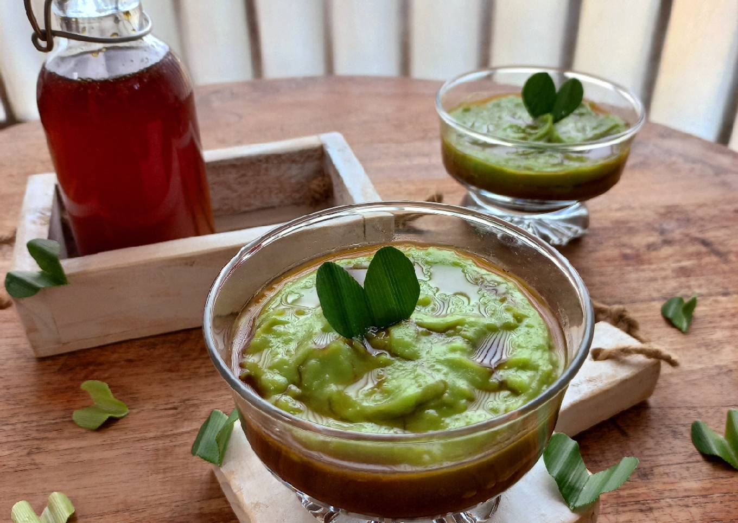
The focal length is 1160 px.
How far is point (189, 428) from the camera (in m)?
0.364
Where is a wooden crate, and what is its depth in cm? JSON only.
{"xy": [176, 262], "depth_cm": 39.0}
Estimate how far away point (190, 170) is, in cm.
41.3
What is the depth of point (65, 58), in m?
0.388
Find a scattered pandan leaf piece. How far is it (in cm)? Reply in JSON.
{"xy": [371, 298], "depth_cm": 30.8}
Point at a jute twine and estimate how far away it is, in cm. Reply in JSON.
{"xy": [631, 330], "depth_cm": 39.4}
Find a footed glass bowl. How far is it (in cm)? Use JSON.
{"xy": [404, 455], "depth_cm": 27.1}
